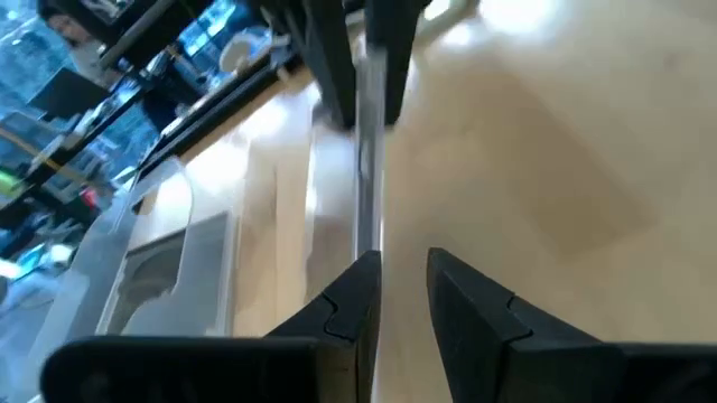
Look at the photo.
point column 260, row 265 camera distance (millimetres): 319
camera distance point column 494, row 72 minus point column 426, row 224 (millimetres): 45
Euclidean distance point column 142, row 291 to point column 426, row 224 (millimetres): 349
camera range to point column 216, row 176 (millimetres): 475
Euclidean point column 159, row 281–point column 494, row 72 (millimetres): 395
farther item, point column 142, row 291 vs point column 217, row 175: point column 217, row 175
